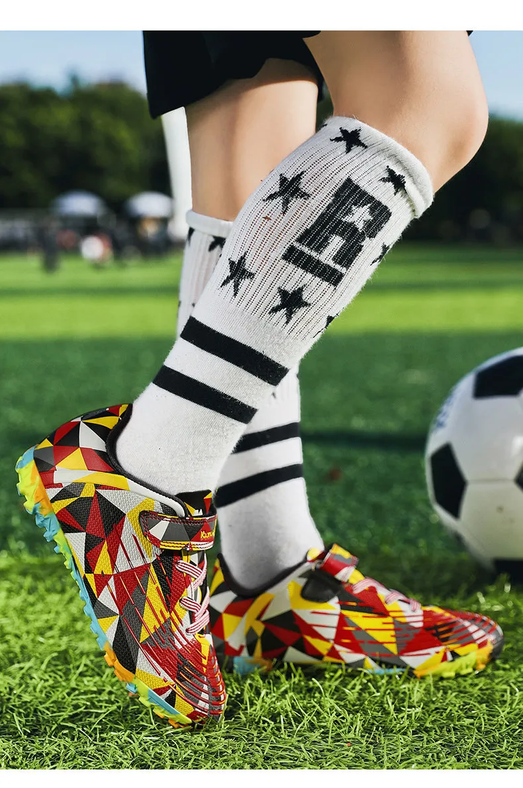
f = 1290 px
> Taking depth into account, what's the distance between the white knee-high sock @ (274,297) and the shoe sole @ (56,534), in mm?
221 mm.
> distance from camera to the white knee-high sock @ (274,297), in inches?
31.4 in.
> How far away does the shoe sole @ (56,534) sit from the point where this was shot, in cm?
86.3 cm.
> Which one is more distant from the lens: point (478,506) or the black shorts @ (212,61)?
Point (478,506).
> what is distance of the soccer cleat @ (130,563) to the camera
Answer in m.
0.851 m.
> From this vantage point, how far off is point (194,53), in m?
0.945 m.
